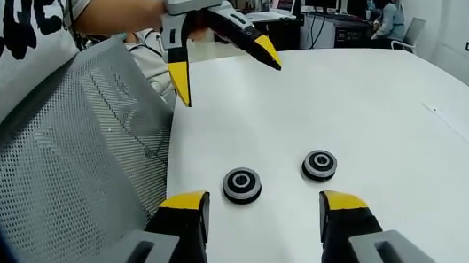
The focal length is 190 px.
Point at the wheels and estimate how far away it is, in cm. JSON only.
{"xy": [242, 186], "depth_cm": 18.8}
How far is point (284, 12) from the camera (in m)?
0.748
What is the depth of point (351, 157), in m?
0.238
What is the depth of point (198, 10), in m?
0.216
